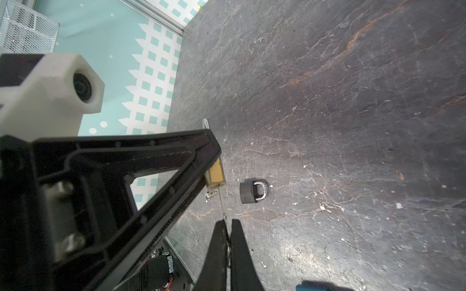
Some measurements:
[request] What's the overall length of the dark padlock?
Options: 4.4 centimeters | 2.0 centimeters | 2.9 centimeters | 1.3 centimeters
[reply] 4.4 centimeters
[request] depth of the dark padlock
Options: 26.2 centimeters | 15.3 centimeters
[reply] 26.2 centimeters
